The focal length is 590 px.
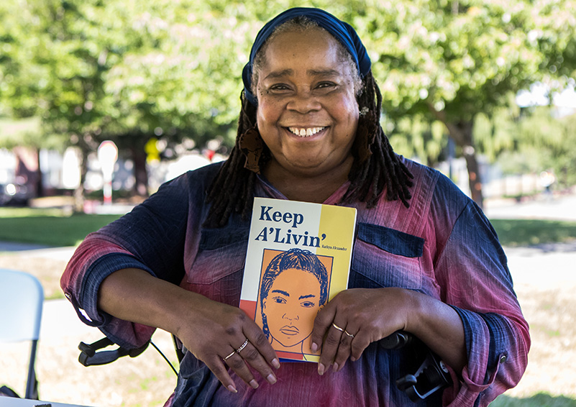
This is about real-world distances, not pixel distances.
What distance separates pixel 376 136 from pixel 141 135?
2929 centimetres

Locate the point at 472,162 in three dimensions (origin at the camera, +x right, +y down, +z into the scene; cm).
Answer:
(350, -79, 1122)

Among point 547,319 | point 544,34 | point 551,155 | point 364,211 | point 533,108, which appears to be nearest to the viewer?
point 364,211

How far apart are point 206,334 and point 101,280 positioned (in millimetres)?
365

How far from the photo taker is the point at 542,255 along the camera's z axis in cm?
1015

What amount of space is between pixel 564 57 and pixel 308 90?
26.5 ft

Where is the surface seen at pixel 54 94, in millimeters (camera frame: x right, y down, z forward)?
(-7020, -3272, 17734)

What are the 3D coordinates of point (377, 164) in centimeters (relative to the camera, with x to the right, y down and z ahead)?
(27, -12, 179)

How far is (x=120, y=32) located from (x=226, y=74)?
666 cm

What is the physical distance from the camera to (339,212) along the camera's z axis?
154 cm

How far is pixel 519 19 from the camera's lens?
7.84 meters

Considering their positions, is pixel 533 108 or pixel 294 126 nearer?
pixel 294 126

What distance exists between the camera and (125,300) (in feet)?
5.23

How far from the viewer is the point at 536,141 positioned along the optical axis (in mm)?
28891

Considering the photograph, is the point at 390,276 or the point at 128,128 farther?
the point at 128,128

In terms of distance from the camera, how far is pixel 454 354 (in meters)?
1.53

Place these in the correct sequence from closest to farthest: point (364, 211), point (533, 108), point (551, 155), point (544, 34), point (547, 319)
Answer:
point (364, 211) < point (547, 319) < point (544, 34) < point (533, 108) < point (551, 155)

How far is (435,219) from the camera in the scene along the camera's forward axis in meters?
1.68

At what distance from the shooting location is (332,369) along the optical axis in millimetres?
1536

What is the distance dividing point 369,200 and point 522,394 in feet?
9.50

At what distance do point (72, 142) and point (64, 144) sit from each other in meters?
0.73

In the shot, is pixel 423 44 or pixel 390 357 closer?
pixel 390 357

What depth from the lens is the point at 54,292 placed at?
274 inches
